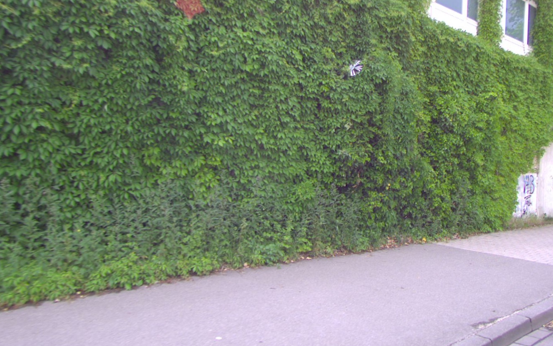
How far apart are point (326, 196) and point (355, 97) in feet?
6.19

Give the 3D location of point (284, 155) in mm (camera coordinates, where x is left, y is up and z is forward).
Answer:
(-129, 293, 7272)

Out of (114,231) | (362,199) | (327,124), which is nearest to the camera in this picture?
(114,231)

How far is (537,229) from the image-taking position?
12.2 meters

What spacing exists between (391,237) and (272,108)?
150 inches

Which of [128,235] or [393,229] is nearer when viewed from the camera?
[128,235]

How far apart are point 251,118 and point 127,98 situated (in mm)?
2100

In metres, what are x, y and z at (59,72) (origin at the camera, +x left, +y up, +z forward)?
(2.71, 1.21, 5.15)

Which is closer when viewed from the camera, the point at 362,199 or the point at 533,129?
the point at 362,199

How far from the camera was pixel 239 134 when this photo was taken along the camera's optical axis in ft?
22.0

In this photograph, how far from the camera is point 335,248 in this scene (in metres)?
7.40

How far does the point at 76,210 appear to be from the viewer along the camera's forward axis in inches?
204

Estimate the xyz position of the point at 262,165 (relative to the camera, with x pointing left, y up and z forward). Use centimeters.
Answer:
(25, 12, 704)

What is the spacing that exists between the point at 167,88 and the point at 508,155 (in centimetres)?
1037

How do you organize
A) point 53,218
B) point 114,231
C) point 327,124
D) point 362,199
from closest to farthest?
point 53,218 → point 114,231 → point 327,124 → point 362,199

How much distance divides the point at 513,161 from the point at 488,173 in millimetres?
1906

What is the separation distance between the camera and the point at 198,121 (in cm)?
636

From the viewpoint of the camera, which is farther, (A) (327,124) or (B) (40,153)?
(A) (327,124)

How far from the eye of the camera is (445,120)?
10.2m

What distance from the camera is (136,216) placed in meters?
5.49

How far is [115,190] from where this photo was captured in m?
5.51

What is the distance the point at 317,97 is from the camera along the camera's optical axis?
305 inches

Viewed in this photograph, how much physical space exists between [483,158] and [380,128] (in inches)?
170
